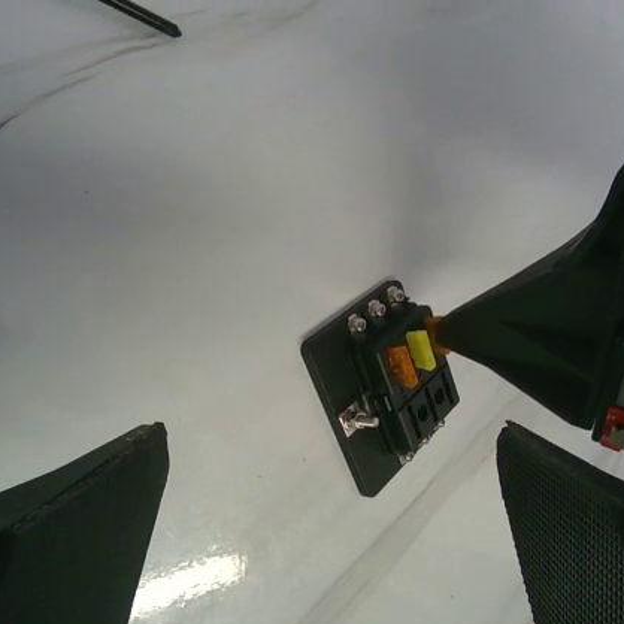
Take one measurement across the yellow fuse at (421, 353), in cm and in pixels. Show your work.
Physical size ≈ 1.9 cm
Edges: (415, 331), (427, 370)
Size in the image = √((427 - 415)² + (370 - 331)²) = 41 px
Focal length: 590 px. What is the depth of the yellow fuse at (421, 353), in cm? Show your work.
Depth = focal length · physical size / size in the image = 590 · 1.9 / 41 = 27.3 cm
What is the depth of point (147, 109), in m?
0.202
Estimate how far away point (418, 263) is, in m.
0.308
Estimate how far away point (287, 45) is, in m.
0.243
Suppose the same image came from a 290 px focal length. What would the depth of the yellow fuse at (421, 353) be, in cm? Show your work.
Depth = focal length · physical size / size in the image = 290 · 1.9 / 41 = 13.4 cm
